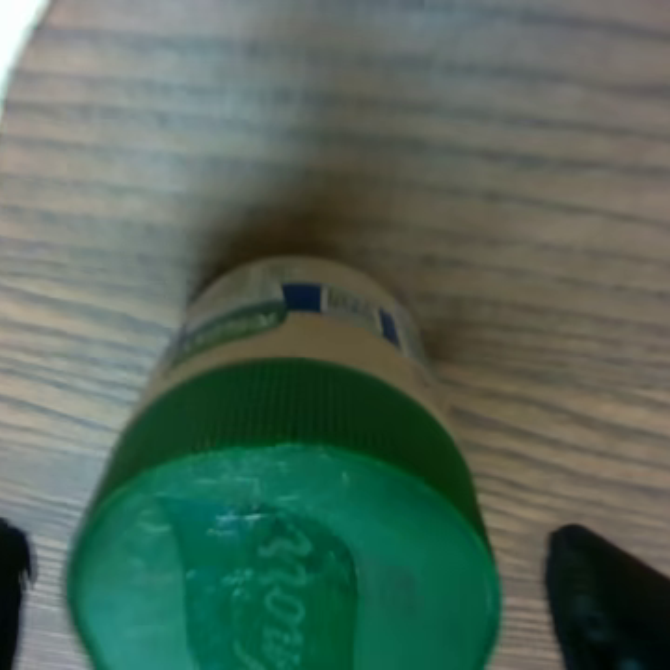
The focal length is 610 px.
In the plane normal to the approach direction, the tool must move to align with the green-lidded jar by 0.00 meters to the left and 0.01 meters up.
